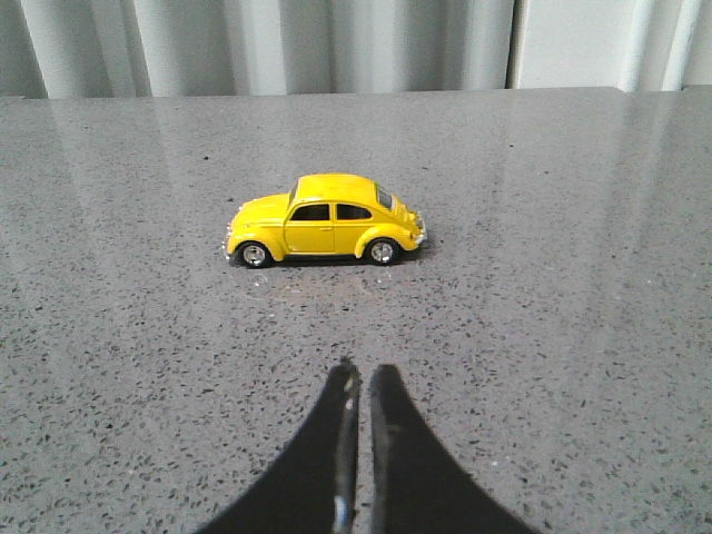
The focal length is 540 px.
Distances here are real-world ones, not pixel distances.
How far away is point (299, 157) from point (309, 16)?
0.252m

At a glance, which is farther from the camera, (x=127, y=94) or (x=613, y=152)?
(x=127, y=94)

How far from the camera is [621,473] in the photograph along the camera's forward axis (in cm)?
17.8

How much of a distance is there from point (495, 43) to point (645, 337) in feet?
1.517

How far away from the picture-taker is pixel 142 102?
23.68 inches

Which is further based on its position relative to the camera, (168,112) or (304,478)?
(168,112)

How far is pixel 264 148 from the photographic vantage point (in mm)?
465

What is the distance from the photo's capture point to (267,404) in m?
0.208

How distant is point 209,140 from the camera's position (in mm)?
486

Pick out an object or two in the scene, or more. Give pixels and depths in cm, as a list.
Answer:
- yellow beetle (325,220): 28.3 cm

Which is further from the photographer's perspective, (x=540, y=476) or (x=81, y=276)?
(x=81, y=276)

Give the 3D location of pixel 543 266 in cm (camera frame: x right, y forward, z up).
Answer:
(9.7, 29.0, -0.6)

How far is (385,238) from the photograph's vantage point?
285 millimetres

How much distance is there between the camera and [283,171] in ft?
1.370

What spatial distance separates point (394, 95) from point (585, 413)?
1.572 feet

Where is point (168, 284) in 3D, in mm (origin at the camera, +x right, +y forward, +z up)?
(-99, 283, -15)

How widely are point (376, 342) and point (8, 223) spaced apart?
0.861ft

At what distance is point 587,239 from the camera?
31.4 centimetres
